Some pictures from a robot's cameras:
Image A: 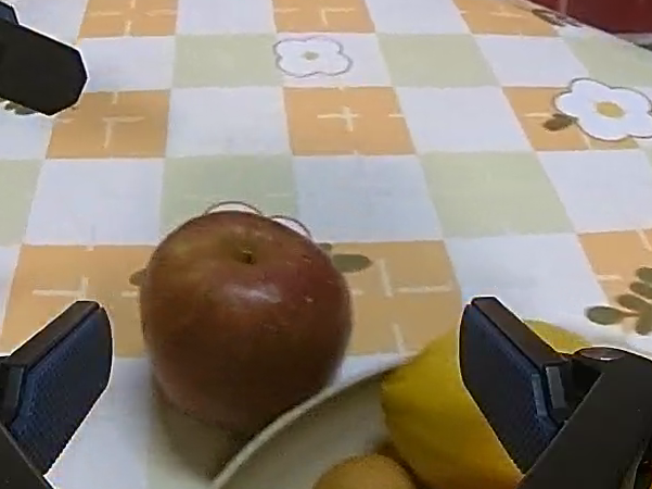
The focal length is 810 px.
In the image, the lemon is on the right.
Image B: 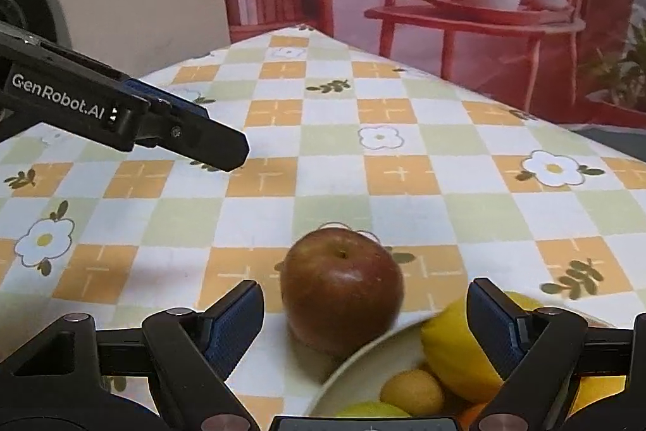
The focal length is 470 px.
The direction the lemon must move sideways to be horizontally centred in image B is left.
